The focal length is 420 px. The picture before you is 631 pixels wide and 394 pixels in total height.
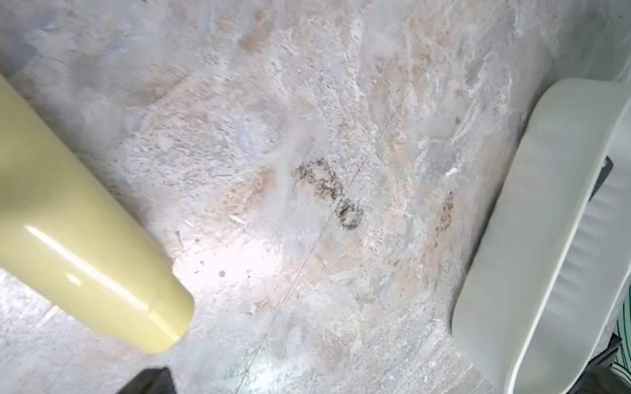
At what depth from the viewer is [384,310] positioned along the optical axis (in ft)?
0.926

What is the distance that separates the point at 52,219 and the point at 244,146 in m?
0.074

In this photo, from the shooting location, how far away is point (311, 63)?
0.611 ft

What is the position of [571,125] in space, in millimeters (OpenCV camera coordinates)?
(174, -45, 264)

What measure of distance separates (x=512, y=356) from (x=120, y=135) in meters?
0.257

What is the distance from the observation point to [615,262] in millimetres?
361

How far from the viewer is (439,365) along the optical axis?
351 mm

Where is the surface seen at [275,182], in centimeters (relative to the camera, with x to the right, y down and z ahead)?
(-1.7, -0.7, 19.9)

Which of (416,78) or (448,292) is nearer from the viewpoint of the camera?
(416,78)

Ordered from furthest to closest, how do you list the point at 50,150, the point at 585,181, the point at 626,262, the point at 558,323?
the point at 558,323 → the point at 626,262 → the point at 585,181 → the point at 50,150

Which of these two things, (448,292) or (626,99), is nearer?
(626,99)

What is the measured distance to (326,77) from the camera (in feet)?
0.633

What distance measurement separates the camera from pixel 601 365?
675 millimetres

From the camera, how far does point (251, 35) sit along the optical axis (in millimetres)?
168

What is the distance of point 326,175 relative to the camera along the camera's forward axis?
0.214 meters

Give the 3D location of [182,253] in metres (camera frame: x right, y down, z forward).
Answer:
(-0.053, 0.021, 0.189)

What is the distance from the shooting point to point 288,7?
171 millimetres

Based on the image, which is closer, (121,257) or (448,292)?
(121,257)

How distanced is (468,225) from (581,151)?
0.091 metres

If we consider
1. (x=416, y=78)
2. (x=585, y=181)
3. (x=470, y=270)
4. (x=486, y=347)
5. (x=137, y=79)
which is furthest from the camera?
(x=470, y=270)

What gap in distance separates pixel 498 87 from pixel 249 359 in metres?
0.214

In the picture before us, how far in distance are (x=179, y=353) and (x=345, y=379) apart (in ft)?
0.390

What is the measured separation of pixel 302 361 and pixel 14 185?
0.177 meters
